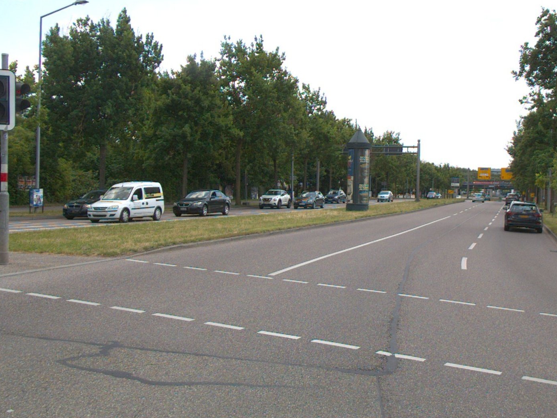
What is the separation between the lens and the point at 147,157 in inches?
1819

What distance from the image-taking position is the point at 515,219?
1199 inches

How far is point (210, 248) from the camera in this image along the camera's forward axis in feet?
50.2

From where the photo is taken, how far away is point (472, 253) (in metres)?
17.7

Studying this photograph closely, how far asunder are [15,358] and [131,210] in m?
23.2

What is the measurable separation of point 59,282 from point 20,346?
3.74 m

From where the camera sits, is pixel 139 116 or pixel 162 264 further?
pixel 139 116

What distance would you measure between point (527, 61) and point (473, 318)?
23.1 metres

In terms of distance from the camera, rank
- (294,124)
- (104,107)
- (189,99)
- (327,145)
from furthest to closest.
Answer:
(327,145)
(294,124)
(189,99)
(104,107)

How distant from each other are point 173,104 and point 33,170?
10586 millimetres

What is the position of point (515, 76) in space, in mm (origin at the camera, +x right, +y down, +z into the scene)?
(11474, -6101, 30797)

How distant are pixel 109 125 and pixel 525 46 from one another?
21.9m

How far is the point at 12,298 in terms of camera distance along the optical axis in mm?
8218

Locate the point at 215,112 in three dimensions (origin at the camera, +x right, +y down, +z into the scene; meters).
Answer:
(-4.74, -6.97, 48.71)

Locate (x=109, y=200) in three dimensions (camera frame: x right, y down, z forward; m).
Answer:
(-7.28, -0.34, 28.07)

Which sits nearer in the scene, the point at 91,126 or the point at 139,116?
the point at 91,126

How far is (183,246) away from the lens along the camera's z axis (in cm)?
1532

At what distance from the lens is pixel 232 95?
5513 cm

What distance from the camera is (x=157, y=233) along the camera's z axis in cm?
1756

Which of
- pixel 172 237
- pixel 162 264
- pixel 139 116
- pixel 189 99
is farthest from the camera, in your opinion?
pixel 189 99

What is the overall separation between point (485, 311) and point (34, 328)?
18.9 feet

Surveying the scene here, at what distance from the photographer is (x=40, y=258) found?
12.3 m

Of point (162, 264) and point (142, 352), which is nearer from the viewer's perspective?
point (142, 352)
